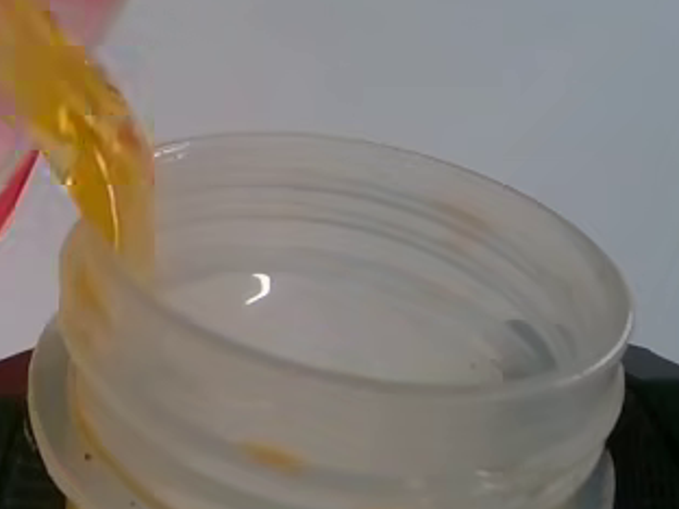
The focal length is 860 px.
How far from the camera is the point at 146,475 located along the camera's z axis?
0.216 feet

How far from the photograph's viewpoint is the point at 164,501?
0.07m

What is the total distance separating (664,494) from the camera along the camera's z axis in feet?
0.25

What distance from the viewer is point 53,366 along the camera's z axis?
0.07 meters

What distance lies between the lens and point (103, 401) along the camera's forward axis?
0.222 feet

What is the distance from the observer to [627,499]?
0.08 meters
